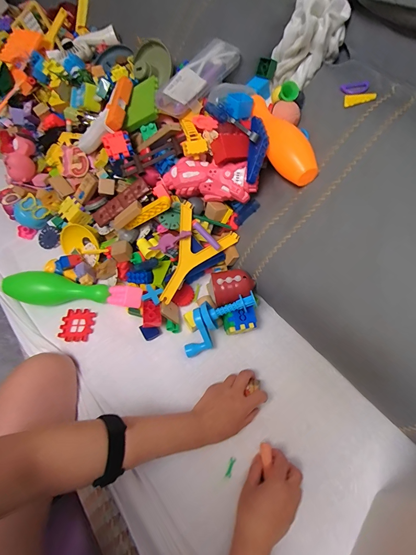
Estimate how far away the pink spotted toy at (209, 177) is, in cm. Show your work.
Opposite edges: (162, 177), (257, 183)
Actual span ≈ 17.5 cm
Span in pixels = sqrt((257 - 162)^2 + (183 - 177)^2) = 95 px
Focal length ≈ 300 px
Distance from the camera = focal length * actual span / span in pixels = 300 * 17.5 / 95 = 55.3 cm
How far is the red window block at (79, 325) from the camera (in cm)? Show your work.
Opposite edges: (60, 325), (94, 325)
Actual span ≈ 6.6 cm
Span in pixels = 94 - 60 = 34 px
Distance from the camera = focal length * actual span / span in pixels = 300 * 6.6 / 34 = 58.2 cm
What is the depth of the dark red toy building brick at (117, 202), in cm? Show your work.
Opposite edges: (96, 222), (146, 183)
Actual span ≈ 12.2 cm
Span in pixels = sqrt((146 - 96)^2 + (222 - 183)^2) = 63 px
Distance from the camera = focal length * actual span / span in pixels = 300 * 12.2 / 63 = 58.1 cm
